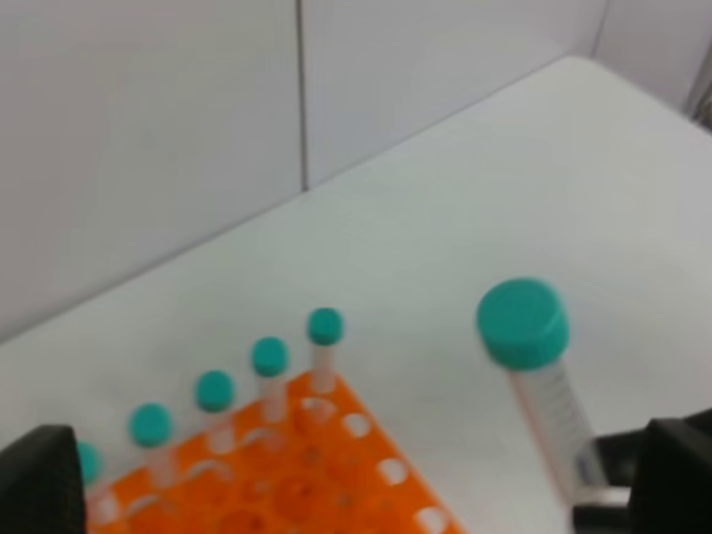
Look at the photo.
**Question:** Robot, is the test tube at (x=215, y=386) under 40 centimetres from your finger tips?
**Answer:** Yes

